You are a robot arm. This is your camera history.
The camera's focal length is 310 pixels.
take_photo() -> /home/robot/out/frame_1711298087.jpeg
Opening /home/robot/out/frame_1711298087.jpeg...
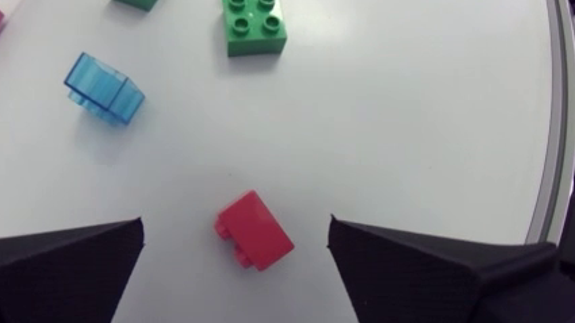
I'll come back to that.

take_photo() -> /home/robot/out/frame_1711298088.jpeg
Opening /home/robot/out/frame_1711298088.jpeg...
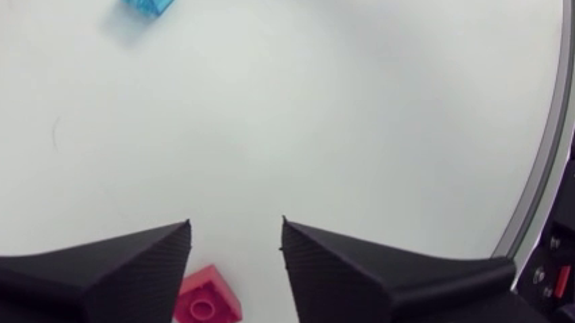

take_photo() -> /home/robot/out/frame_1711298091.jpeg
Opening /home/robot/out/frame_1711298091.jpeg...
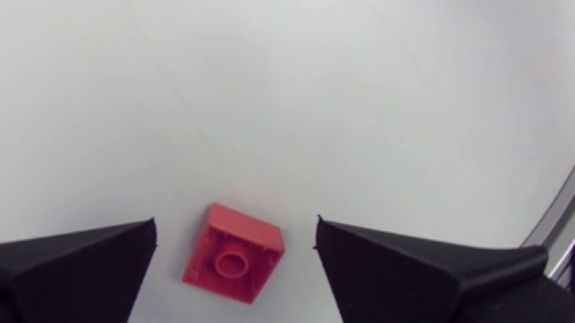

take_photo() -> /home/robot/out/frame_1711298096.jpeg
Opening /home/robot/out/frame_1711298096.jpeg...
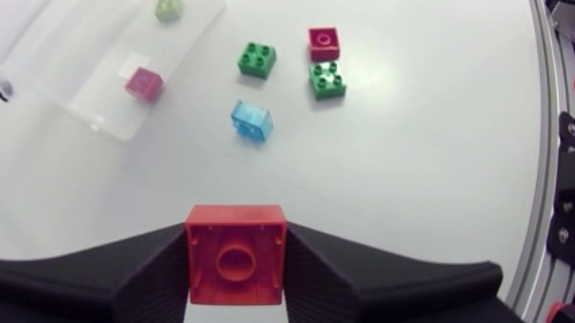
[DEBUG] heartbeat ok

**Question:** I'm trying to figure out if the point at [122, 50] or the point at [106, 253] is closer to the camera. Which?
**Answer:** The point at [106, 253].

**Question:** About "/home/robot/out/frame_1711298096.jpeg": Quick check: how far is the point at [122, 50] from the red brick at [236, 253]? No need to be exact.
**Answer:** 23 cm.

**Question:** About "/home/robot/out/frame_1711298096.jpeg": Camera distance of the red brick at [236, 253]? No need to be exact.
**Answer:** 10 cm.

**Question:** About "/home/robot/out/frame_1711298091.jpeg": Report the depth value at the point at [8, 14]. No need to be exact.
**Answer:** 9 cm.

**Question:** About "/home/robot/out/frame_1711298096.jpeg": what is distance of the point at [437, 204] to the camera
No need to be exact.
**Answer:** 27 cm.

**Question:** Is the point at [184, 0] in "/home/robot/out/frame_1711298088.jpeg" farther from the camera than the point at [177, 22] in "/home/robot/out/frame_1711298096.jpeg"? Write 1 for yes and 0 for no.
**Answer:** 0

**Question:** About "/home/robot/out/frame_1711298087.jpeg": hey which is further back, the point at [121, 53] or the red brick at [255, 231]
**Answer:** The point at [121, 53].

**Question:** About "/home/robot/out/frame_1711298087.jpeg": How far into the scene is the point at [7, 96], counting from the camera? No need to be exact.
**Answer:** 13 cm.

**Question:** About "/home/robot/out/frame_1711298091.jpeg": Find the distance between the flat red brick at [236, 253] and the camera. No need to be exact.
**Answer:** 12 cm.

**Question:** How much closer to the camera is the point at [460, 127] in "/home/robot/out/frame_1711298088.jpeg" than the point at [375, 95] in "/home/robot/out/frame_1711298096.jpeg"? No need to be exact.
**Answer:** 11 cm.

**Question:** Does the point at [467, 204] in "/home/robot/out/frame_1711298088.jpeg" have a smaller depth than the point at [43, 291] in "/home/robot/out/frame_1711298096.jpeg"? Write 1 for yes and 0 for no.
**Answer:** 0

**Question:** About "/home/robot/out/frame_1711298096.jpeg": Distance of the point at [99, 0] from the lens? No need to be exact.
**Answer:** 17 cm.

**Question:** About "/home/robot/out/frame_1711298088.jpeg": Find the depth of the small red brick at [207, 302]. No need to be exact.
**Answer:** 15 cm.

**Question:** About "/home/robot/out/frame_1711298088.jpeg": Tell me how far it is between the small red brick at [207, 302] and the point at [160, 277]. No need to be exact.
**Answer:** 9 cm.

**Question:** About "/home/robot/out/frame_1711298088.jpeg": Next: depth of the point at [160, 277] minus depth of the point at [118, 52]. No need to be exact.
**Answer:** -8 cm.

